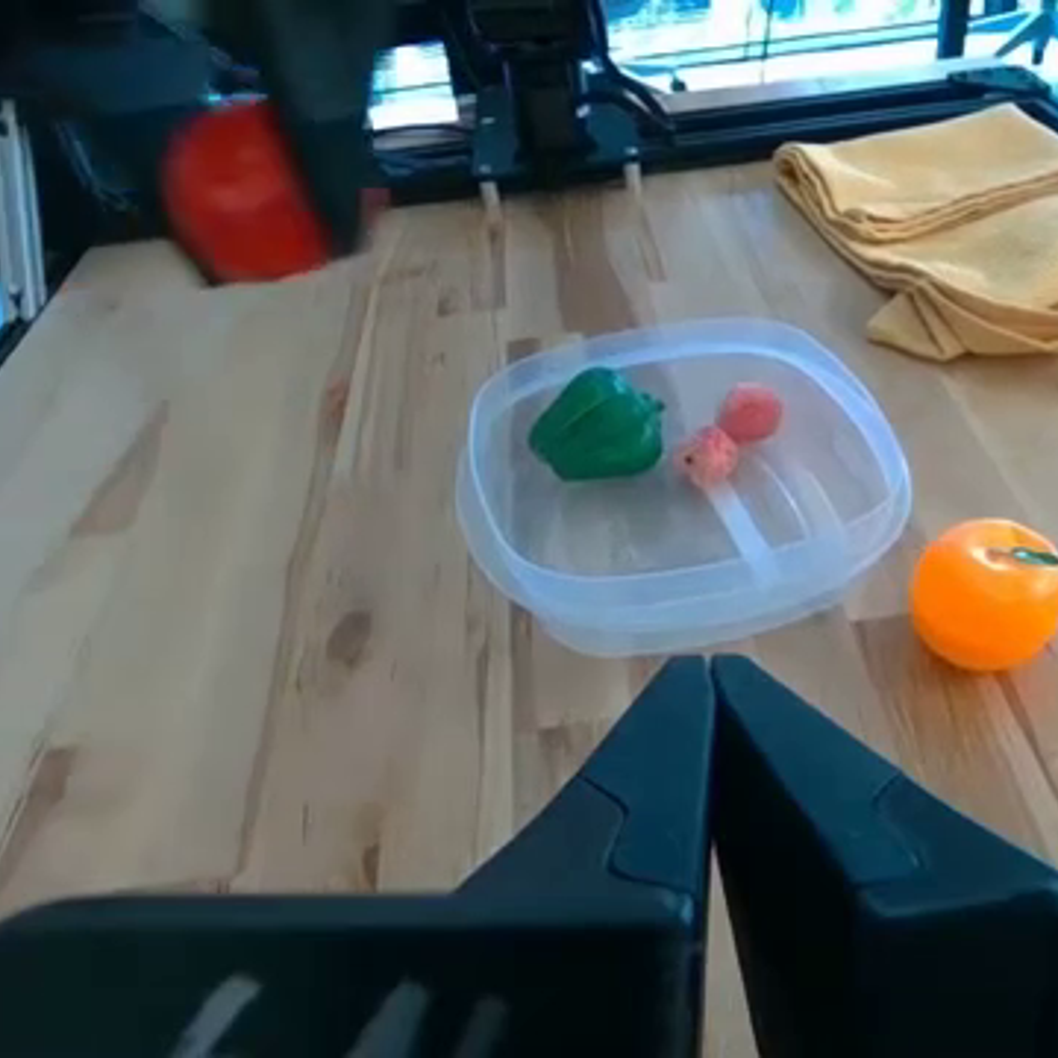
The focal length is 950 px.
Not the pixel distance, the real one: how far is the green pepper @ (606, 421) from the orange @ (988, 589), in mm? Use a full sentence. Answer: The actual distance between the green pepper @ (606, 421) and the orange @ (988, 589) is close to 175 mm.
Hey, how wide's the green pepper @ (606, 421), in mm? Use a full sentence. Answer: In reality, the green pepper @ (606, 421) is 54 mm wide.
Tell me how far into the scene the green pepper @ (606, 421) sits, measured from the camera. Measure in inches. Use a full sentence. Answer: From where the picture was taken, the green pepper @ (606, 421) is about 16.4 in away.
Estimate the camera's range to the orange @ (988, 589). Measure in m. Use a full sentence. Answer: The camera is separated from the orange @ (988, 589) by 0.322 m.
